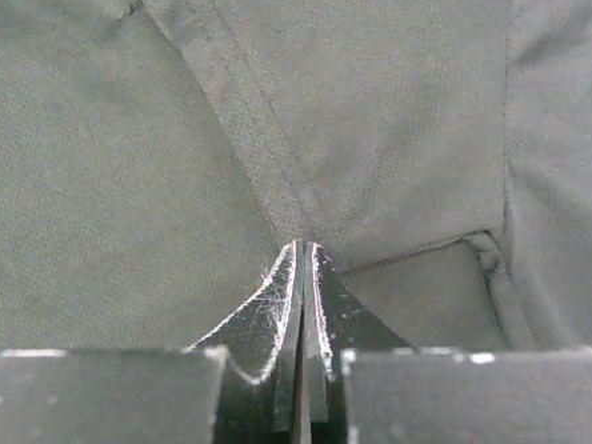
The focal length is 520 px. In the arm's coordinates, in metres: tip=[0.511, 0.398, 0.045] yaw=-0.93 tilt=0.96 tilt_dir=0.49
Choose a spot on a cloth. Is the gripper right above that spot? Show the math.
Cloth: pixel (355, 28)
Going straight down, the gripper lands at: (288, 258)
Gap right in the picture ≈ 0.024 m
Gap up in the picture ≈ 0.078 m
Picture right, in the arm's axes = (cos(yaw), sin(yaw)) = (cos(-0.93), sin(-0.93)) = (0.598, -0.802)
Picture up, in the arm's axes = (-sin(yaw), cos(yaw)) = (0.802, 0.598)
Move = gap right × picture right + gap up × picture up = 0.024 × (0.598, -0.802) + 0.078 × (0.802, 0.598) = (0.077, 0.027) m
Goal = tip + move = (0.511, 0.398) + (0.077, 0.027) = (0.588, 0.425) m
Distance to move = √(0.077² + 0.027²) = 0.082 m
Lined up (within 0.02 m)? 0.082 ≥ 0.02, so no
